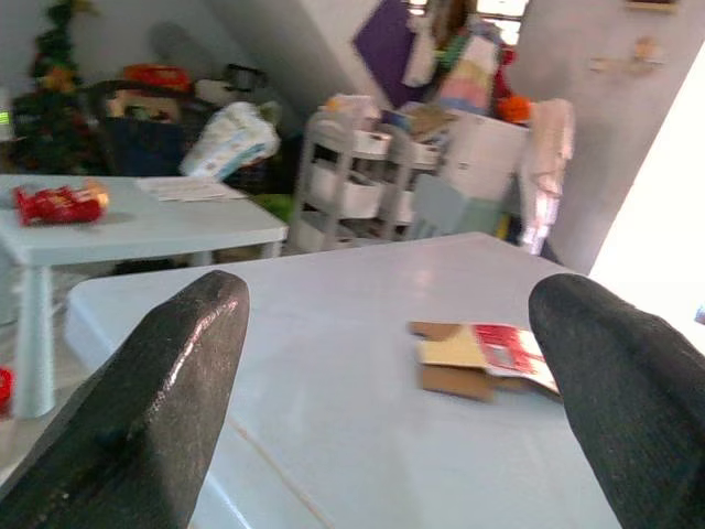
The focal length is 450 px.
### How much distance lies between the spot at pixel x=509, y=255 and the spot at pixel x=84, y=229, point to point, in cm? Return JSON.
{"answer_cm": 96.0}

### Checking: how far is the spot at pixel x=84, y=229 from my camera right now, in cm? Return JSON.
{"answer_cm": 106.1}

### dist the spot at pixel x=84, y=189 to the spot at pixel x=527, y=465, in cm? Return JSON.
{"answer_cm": 114.5}

